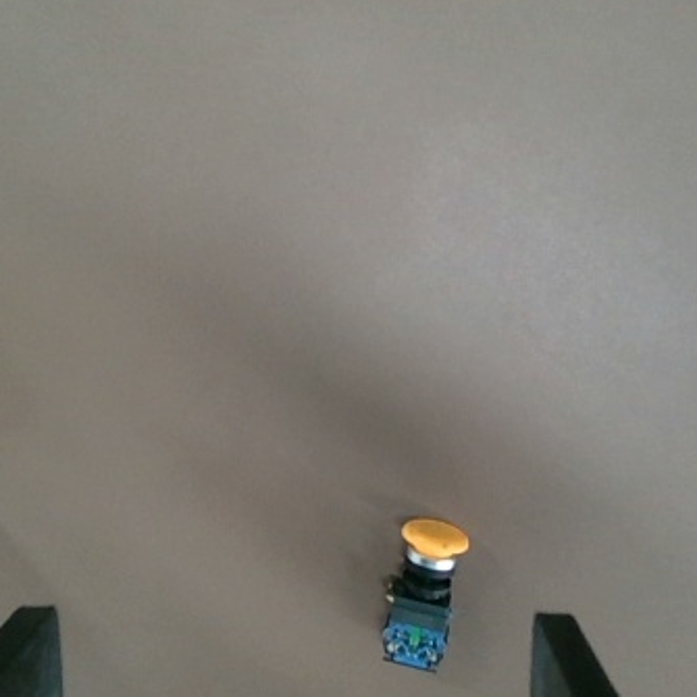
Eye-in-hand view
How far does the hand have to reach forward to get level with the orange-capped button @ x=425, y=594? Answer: 281 millimetres.
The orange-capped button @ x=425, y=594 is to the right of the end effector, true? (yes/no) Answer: Yes.
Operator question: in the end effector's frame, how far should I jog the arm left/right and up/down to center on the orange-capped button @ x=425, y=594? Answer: Right by 52 millimetres / down by 118 millimetres.
